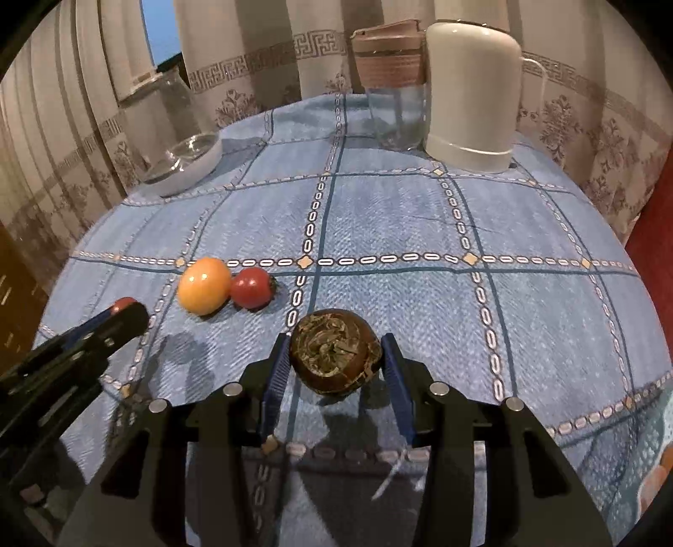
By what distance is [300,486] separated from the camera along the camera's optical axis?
9.8 cm

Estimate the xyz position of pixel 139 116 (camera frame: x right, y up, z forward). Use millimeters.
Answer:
(-293, 240, 249)

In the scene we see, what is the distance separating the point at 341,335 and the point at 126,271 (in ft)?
0.88

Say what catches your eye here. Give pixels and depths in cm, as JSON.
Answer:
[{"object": "orange-yellow fruit", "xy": [204, 285], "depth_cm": 16.0}]

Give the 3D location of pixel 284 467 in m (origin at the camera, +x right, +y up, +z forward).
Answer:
(-0.026, -0.100, 0.106)

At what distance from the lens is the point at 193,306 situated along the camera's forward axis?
160mm

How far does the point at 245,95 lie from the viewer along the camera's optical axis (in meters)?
0.42

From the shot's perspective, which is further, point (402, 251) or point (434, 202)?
point (434, 202)

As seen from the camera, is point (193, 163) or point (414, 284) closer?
point (414, 284)

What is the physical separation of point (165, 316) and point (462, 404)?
212 millimetres

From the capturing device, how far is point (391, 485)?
0.306 feet

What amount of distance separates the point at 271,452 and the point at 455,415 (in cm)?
10.0

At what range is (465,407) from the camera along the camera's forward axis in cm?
6.4

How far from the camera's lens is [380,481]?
9.5cm

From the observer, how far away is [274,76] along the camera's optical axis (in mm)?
397

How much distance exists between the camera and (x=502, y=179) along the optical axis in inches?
9.23

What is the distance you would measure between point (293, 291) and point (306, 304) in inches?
0.59

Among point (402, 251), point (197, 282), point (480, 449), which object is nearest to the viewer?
point (480, 449)
